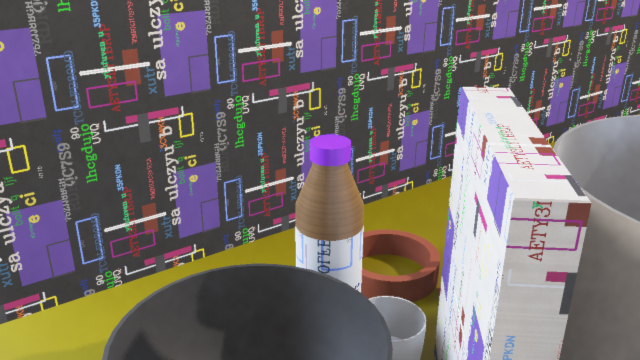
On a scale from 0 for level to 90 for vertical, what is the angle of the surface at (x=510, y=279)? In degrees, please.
90 degrees
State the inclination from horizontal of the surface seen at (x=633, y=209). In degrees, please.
89 degrees
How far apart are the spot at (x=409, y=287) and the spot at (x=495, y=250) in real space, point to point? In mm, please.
274 mm
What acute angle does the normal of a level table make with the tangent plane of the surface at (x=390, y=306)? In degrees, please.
1 degree
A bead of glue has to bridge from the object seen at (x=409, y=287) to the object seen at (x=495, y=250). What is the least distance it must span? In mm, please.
68 mm
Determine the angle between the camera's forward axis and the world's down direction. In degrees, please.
66 degrees
